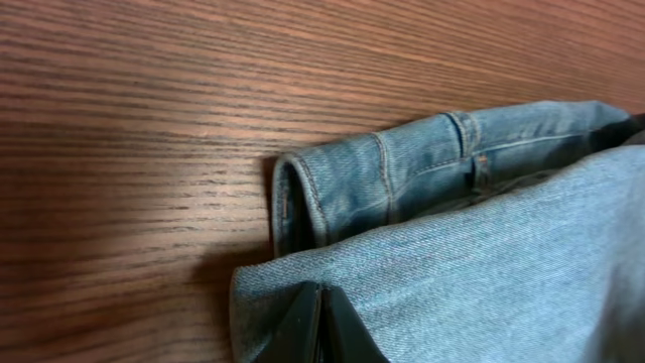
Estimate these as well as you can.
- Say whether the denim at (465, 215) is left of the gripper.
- no
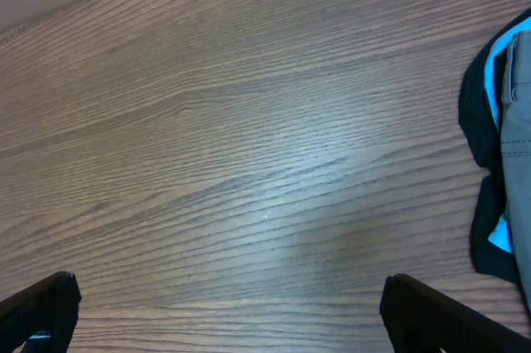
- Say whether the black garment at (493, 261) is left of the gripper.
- no
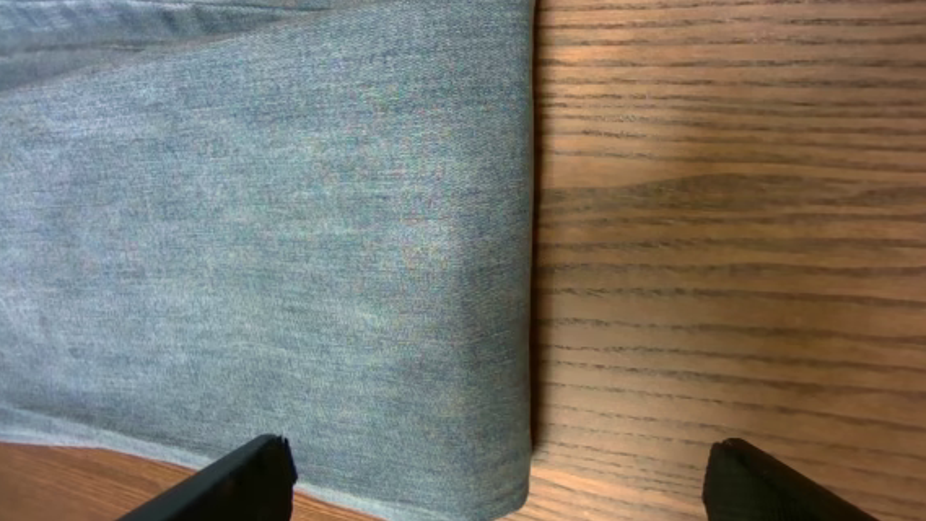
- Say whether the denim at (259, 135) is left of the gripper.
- yes
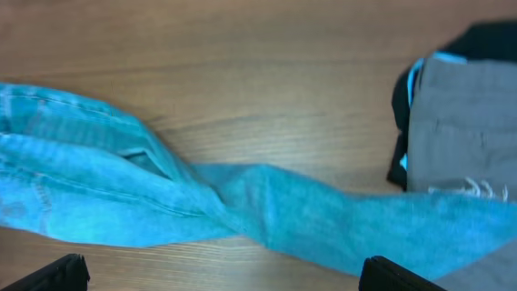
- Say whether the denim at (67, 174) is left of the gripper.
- yes
